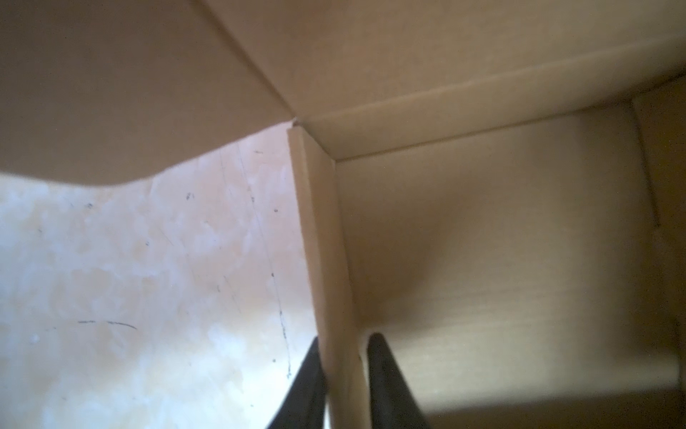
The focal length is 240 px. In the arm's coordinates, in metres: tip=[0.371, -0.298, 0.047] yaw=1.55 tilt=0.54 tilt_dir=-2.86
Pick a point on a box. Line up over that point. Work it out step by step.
Box: pixel (487, 139)
Where the gripper would land: (345, 351)
Error right in the picture: about 0.065 m
Error up in the picture: about 0.084 m
Picture right, in the arm's axes = (cos(yaw), sin(yaw)) = (cos(1.55), sin(1.55)) = (0.021, 1.000)
Picture up, in the arm's axes = (-sin(yaw), cos(yaw)) = (-1.000, 0.021)
Move = error right * picture right + error up * picture up = 0.065 * (0.021, 1.000) + 0.084 * (-1.000, 0.021) = (-0.083, 0.067) m
Goal = tip + move = (0.371, -0.298) + (-0.083, 0.067) = (0.288, -0.231) m
Distance to move = sqrt((-0.083)^2 + 0.067^2) = 0.107 m
Lined up to begin with (within 0.02 m)? 0.107 >= 0.02, so no
